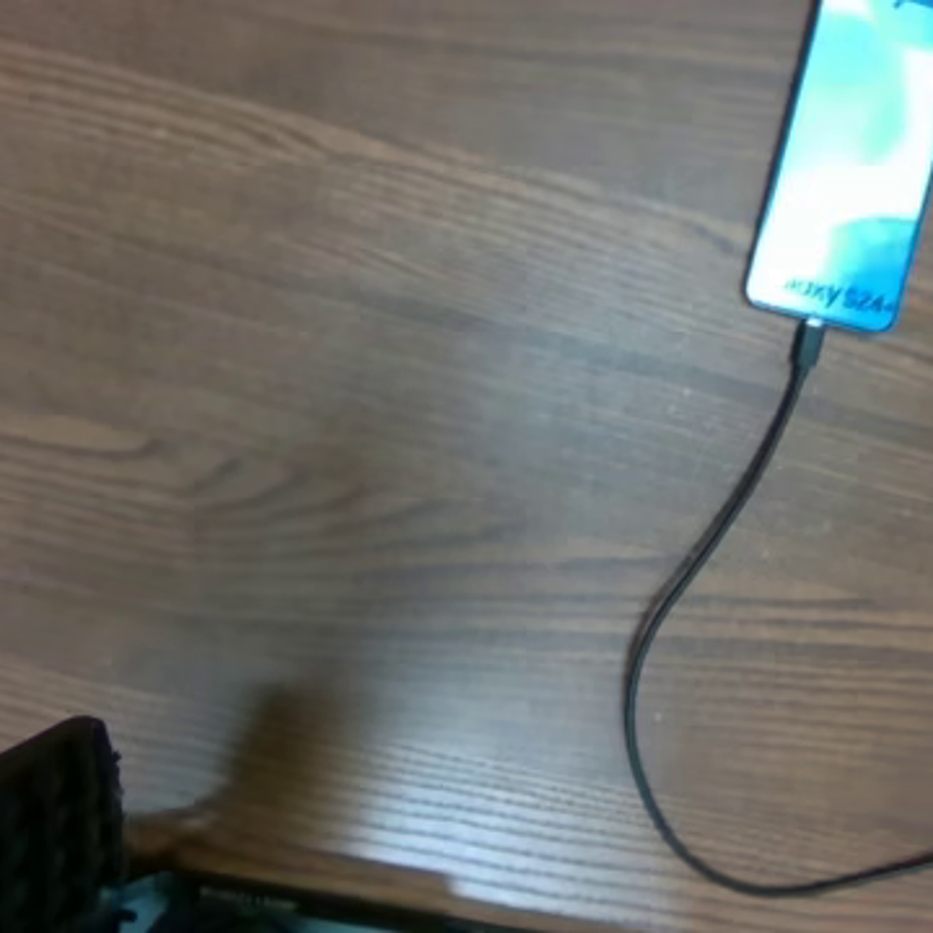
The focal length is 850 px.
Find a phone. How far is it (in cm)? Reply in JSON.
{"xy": [874, 92], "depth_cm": 39.6}
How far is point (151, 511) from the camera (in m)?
0.40
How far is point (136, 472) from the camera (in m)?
0.40
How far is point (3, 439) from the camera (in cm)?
39.1
